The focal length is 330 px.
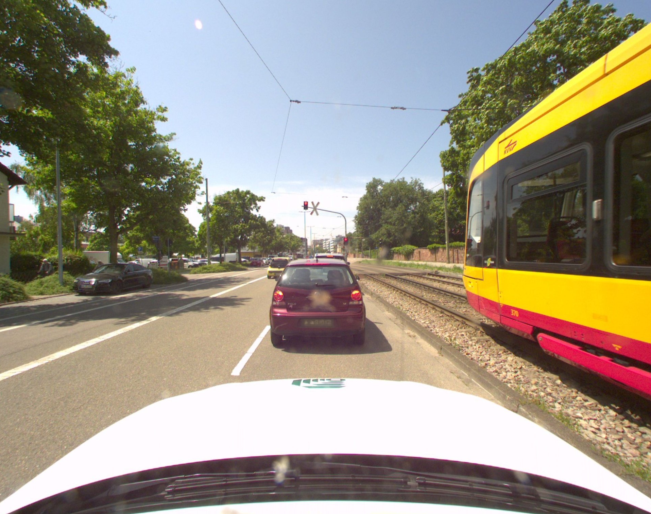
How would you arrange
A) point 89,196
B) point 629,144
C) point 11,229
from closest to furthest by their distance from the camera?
1. point 629,144
2. point 89,196
3. point 11,229

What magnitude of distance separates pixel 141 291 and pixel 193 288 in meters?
2.60

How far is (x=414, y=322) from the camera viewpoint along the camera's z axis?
700 centimetres

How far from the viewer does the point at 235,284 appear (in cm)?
1760

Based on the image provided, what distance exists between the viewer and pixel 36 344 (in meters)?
5.78

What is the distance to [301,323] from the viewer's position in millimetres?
5225

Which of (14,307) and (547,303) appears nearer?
(547,303)

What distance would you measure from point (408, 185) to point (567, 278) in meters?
69.1

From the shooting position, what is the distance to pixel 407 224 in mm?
66331

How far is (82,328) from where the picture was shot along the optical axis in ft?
23.6

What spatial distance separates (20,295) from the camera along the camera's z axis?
41.9 feet

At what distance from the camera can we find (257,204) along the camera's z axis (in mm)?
53441

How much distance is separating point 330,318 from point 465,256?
291 cm

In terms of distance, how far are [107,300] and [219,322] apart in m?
8.69

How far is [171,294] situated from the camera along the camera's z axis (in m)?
13.9

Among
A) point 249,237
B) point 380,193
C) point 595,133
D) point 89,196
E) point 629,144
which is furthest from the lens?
point 380,193

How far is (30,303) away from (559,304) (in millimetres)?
16287

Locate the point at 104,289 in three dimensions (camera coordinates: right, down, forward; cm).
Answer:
(-1015, 146, 1475)

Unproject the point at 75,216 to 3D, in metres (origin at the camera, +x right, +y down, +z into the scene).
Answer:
(-17.68, -2.82, 22.66)

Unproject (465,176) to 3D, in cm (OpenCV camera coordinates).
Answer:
(267, -154, 642)

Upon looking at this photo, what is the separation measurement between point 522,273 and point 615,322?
137cm

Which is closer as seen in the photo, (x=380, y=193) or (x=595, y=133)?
(x=595, y=133)

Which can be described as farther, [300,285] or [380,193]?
[380,193]
